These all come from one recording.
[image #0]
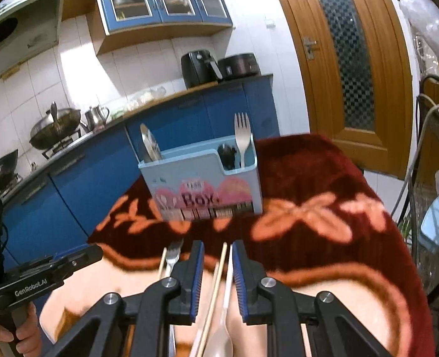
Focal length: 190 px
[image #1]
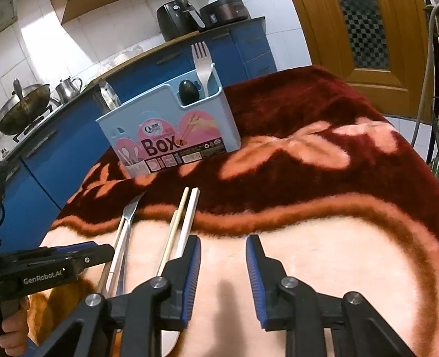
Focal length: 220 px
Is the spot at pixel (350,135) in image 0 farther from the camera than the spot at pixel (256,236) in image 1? yes
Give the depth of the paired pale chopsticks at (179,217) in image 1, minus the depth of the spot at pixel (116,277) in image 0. -3.4 cm
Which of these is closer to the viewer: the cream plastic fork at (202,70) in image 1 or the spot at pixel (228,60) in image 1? the cream plastic fork at (202,70) in image 1
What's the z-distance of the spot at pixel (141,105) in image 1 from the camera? 25.8 cm
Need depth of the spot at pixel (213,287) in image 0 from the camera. 19.6 cm
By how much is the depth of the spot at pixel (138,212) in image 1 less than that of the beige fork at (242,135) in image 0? 5.4 cm
